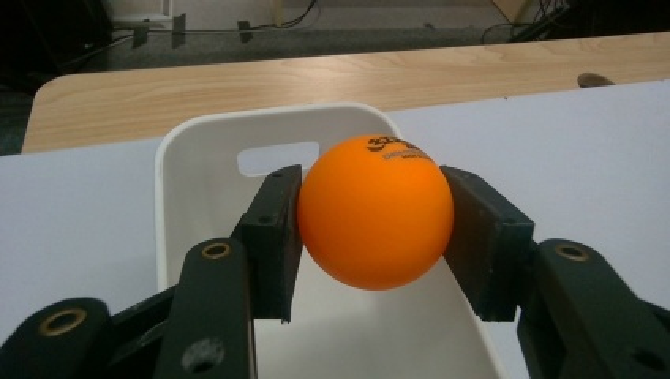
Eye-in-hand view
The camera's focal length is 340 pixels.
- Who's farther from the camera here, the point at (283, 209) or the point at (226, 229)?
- The point at (226, 229).
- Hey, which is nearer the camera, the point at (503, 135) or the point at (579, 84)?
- The point at (503, 135).
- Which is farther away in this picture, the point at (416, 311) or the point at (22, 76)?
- The point at (22, 76).
